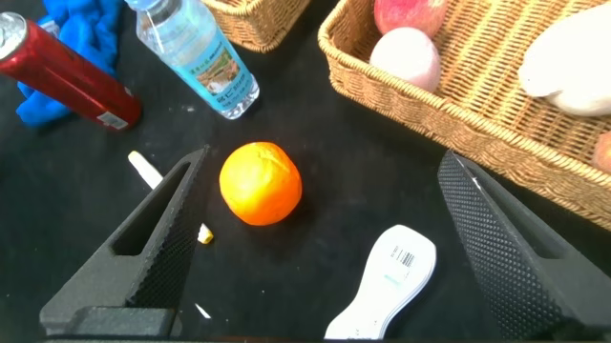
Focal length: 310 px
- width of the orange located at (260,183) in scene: 7.4 centimetres
